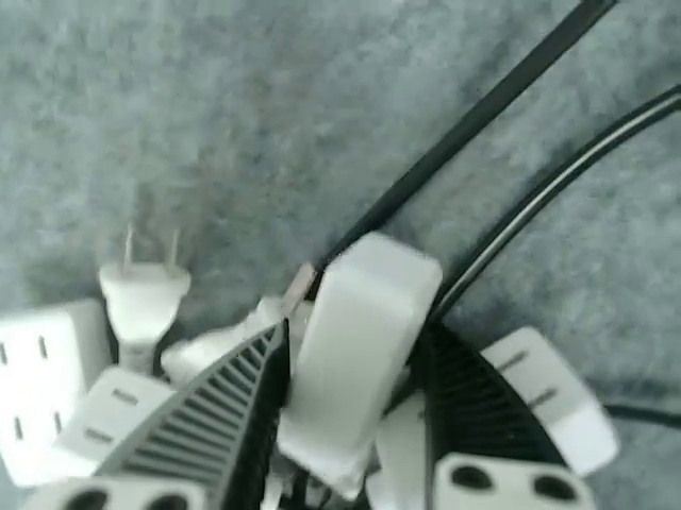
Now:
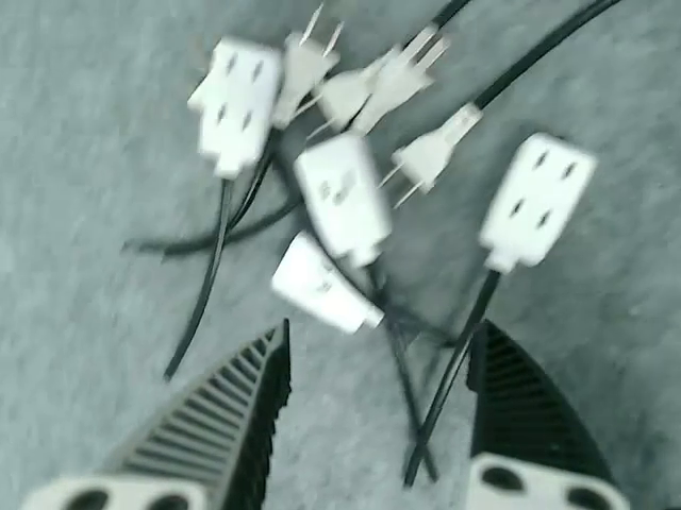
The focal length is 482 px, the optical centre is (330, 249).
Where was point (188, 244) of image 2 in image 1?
out of view
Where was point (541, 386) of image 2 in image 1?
on the gripper
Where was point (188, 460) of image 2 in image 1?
on the gripper
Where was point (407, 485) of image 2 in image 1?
out of view
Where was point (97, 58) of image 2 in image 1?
out of view
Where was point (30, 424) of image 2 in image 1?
out of view
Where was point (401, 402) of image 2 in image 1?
out of view
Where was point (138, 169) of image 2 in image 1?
out of view
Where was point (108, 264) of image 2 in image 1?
out of view
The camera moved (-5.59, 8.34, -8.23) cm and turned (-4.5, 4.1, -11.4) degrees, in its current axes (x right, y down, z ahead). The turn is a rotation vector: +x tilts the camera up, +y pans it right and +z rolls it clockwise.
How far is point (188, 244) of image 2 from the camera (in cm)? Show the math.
Same point in image 1: out of view, so can't triangulate
Estimated depth ≈ 25.7 cm
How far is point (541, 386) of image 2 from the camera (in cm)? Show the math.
Same point in image 1: it moves with the camera, so can't triangulate
Estimated depth ≈ 9.8 cm
